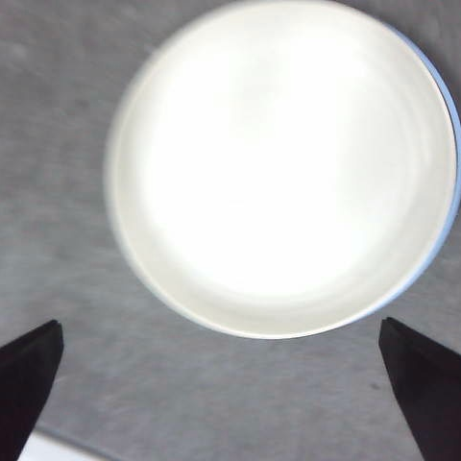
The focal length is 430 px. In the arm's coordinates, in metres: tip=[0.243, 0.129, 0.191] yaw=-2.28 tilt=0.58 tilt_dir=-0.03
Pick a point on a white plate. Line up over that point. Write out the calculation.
White plate: at (284, 167)
Going straight down, the gripper lands at: (318, 293)
Error right in the image ≈ -0.021 m
Error up in the image ≈ 0.082 m
Image right, in the arm's axes = (cos(yaw), sin(yaw)) = (cos(-2.28), sin(-2.28)) = (-0.651, -0.759)
Image up, in the arm's axes = (-sin(yaw), cos(yaw)) = (0.759, -0.651)
Move = error right * image right + error up * image up = -0.021 * (-0.651, -0.759) + 0.082 * (0.759, -0.651) = (0.076, -0.037) m
New position = tip + move = (0.243, 0.129) + (0.076, -0.037) = (0.319, 0.092) m
Distance to move = sqrt(0.076^2 + (-0.037)^2) = 0.085 m
Lined up before moving (within 0.02 m)? 0.085 >= 0.02, so no
